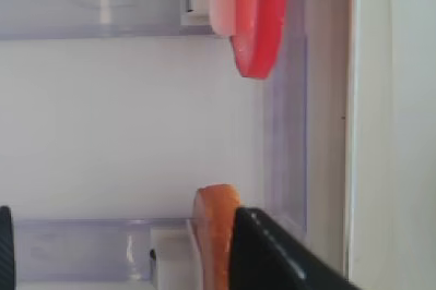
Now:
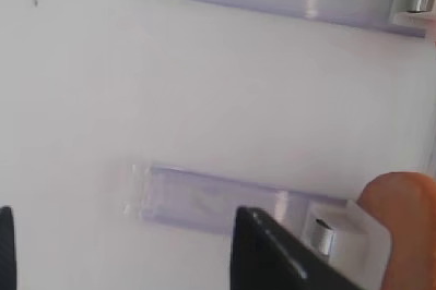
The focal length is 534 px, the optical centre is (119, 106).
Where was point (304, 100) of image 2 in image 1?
[119, 122]
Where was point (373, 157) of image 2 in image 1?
[205, 167]
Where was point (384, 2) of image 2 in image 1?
[173, 4]
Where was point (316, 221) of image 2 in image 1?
[150, 252]
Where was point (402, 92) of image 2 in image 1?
[217, 92]
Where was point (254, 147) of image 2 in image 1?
[80, 182]
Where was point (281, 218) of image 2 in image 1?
[126, 251]
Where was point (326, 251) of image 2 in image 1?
[156, 285]
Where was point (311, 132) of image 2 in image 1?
[136, 153]
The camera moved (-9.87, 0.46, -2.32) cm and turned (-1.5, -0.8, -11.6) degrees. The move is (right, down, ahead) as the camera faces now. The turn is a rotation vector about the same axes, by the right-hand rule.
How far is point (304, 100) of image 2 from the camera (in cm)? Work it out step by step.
Match in image 1: (119, 122)
Lens distortion: small
Without the rotation = (119, 122) rotated by (1.5, 0.8, 11.6) degrees = (125, 109)
Disparity in x = 125 - 304 = -179 px
Pixels from centre = 125 - 119 = 6 px
Depth = (focal length × move right - pixels from centre × move ahead) / disparity = (534 × (-9.87) - 6 × (-2.32)) / (-179) = (-5270.58 - (-13.92)) / (-179) = -5256.66 / (-179) = 29.4 cm
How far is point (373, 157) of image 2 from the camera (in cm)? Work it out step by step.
Match in image 1: (205, 167)
Lens distortion: small
Without the rotation = (205, 167) rotated by (1.5, 0.8, 11.6) degrees = (200, 170)
Disparity in x = 200 - 373 = -173 px
Pixels from centre = 200 - 119 = 81 px
Depth = (focal length × move right - pixels from centre × move ahead) / disparity = (534 × (-9.87) - 81 × (-2.32)) / (-173) = (-5270.58 - (-187.92)) / (-173) = -5082.66 / (-173) = 29.4 cm
